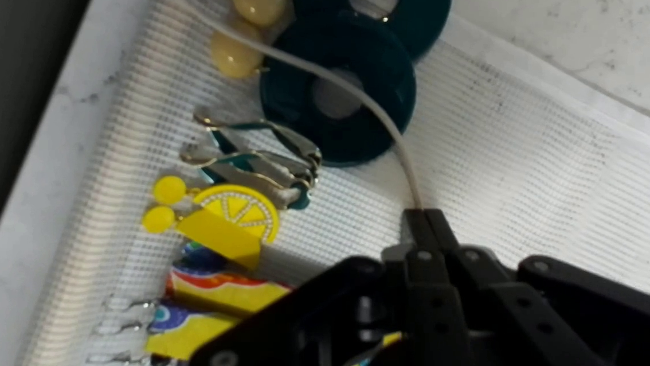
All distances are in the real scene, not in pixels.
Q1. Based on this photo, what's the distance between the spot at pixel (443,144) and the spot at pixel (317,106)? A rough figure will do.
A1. 5 cm

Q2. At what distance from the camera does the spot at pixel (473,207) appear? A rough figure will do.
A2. 17 cm

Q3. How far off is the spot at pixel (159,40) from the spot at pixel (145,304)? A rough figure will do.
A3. 10 cm

